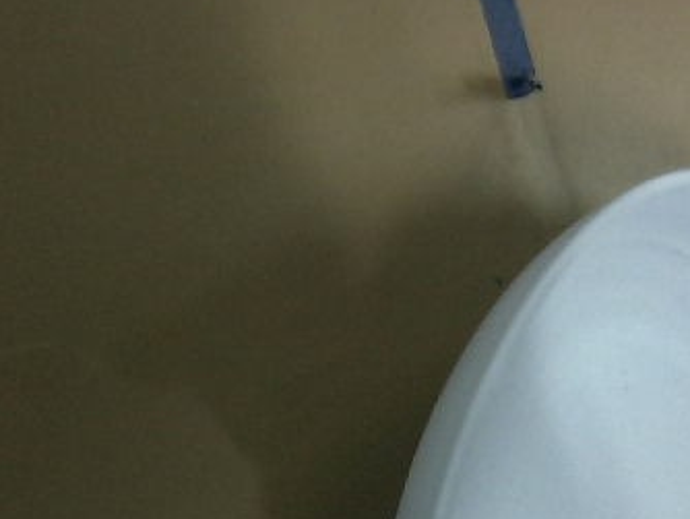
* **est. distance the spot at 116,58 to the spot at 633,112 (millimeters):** 131
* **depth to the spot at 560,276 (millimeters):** 188
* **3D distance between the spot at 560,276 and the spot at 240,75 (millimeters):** 74
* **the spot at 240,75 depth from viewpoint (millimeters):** 190
